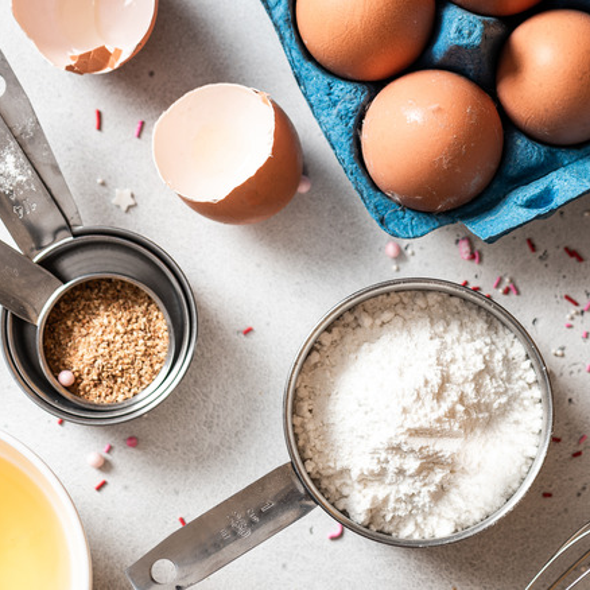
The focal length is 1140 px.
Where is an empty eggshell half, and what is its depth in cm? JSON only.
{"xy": [228, 152], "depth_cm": 36.6}
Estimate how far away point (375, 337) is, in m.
0.36
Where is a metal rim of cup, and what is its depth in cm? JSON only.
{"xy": [490, 313], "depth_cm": 36.2}
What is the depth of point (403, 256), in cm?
37.9
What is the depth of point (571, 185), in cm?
33.0
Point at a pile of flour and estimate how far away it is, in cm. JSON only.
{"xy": [418, 415], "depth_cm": 34.2}
